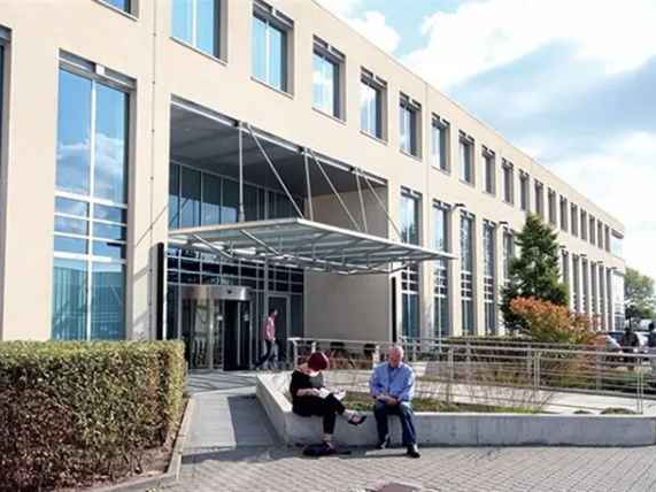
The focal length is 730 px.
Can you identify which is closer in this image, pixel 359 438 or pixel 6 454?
pixel 6 454

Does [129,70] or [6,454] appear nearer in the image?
[6,454]

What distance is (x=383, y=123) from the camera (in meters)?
25.0

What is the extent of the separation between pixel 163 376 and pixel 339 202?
1718 cm

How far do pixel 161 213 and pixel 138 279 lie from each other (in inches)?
63.1

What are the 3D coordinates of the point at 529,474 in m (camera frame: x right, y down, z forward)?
(2.28, 2.58, 8.36)

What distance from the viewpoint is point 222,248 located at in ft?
61.8

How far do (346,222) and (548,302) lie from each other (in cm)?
746

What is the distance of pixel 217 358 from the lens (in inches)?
793

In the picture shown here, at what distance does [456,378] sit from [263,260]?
28.7 feet

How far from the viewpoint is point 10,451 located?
6.44 metres

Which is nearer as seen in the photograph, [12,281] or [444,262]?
[12,281]

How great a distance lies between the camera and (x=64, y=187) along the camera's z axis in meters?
13.2

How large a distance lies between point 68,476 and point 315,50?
16.9 meters

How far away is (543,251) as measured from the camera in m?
31.7

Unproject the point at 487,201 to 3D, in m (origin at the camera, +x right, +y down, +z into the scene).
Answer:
(7.45, -2.06, 34.37)

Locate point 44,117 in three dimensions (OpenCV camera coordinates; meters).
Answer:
(-4.85, -2.19, 12.51)

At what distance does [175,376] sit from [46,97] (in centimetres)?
604

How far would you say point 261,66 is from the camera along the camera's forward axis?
750 inches

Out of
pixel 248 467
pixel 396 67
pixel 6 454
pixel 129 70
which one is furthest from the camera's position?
pixel 396 67

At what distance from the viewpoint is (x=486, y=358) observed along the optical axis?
45.7ft

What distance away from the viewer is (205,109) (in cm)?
1666

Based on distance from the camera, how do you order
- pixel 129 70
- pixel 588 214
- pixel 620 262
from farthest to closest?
pixel 620 262, pixel 588 214, pixel 129 70
